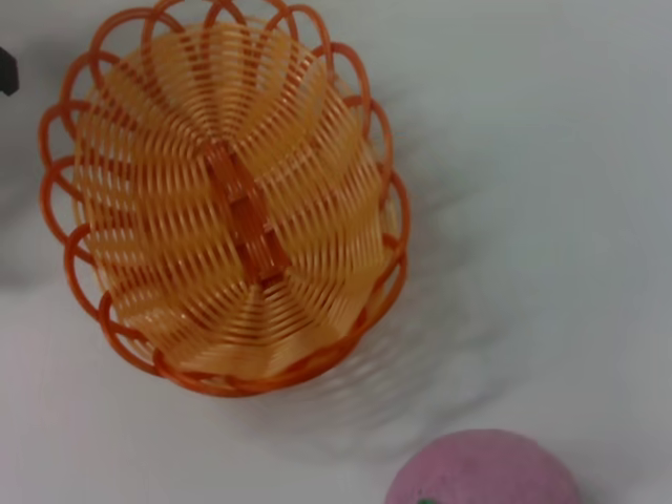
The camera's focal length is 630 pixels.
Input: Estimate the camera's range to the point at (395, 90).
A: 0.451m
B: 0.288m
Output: B
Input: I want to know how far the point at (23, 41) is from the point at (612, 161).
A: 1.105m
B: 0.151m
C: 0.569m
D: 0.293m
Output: D
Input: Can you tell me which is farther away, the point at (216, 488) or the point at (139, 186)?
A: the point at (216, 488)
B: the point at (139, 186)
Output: B
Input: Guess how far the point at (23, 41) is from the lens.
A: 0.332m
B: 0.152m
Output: A
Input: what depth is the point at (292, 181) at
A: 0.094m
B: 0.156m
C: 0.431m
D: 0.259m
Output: D
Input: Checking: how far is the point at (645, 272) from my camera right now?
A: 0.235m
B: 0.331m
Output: A
